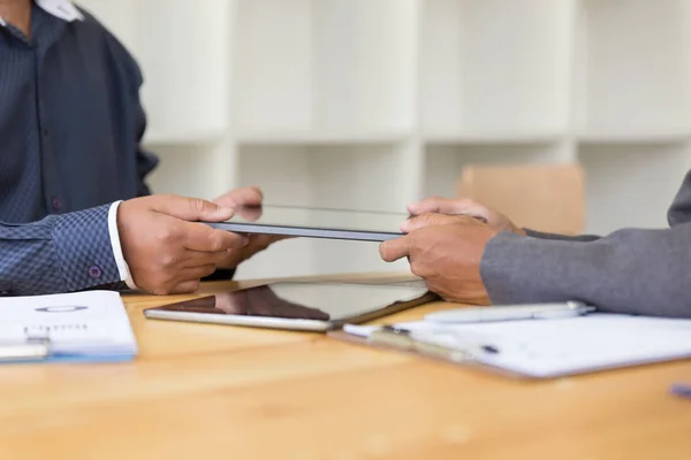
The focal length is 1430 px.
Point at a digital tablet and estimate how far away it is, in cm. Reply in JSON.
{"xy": [296, 305], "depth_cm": 119.1}
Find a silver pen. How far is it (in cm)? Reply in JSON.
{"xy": [510, 313], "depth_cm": 111.8}
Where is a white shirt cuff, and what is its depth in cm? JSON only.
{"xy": [118, 247], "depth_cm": 133.1}
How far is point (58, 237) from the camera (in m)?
1.352
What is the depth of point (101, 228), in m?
1.334
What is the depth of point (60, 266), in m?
1.344
